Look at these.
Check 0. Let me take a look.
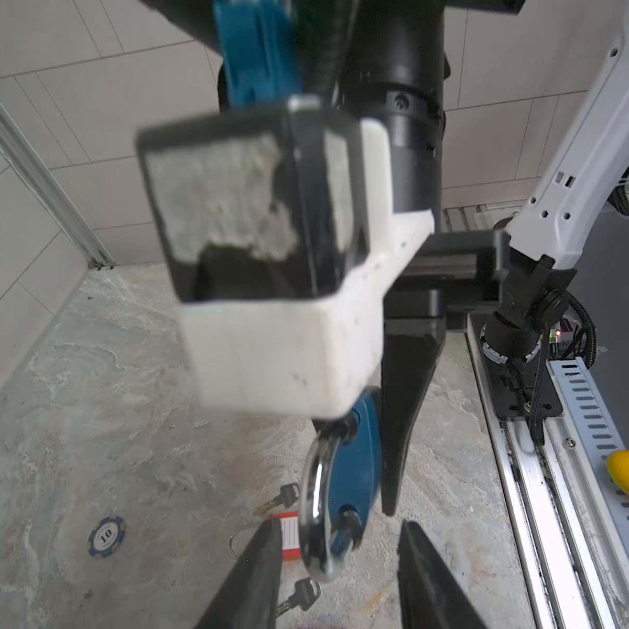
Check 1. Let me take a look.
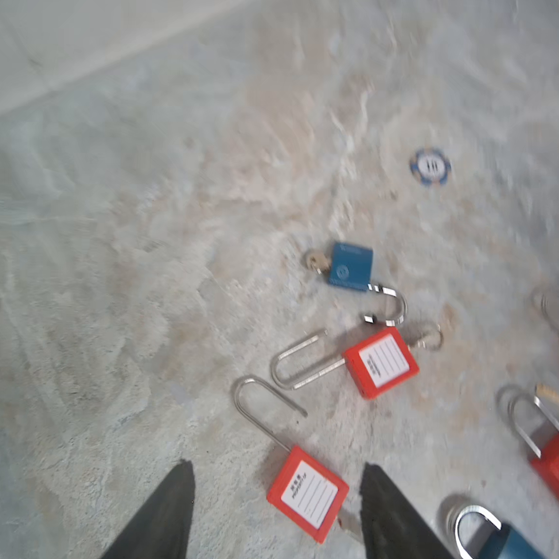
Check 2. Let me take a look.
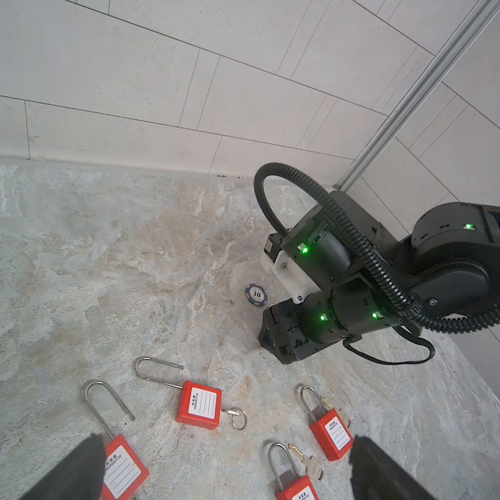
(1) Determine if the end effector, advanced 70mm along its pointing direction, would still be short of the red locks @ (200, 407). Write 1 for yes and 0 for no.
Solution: 1
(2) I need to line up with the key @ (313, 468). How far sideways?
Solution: 110mm right
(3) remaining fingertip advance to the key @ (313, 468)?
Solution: 165mm
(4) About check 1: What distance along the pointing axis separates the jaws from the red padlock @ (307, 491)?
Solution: 81mm
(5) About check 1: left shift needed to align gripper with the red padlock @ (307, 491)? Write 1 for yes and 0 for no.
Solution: 0
